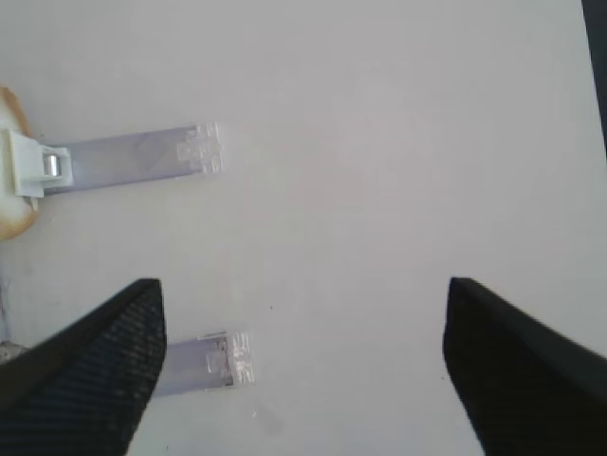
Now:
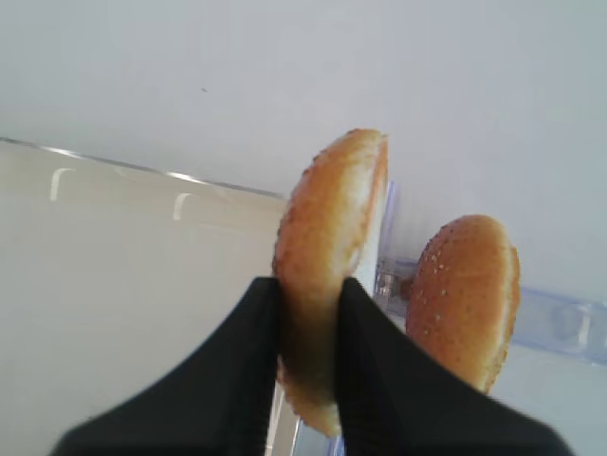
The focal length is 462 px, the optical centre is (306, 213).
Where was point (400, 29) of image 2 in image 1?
out of view
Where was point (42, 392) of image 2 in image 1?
out of view
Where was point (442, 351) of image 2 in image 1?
out of view
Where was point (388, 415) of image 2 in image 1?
on the gripper
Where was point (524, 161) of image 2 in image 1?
[74, 33]
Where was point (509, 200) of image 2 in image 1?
[75, 70]
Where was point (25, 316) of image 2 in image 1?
out of view
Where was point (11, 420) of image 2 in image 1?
out of view
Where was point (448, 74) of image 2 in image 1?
out of view
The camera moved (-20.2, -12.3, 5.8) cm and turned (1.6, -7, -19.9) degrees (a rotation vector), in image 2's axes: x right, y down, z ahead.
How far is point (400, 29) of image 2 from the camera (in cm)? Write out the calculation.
Match in image 1: out of view, so can't triangulate
Depth by eye ≈ 29.0 cm
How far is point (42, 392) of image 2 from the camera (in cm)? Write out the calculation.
Match in image 1: out of view, so can't triangulate
Depth by eye ≈ 30.5 cm
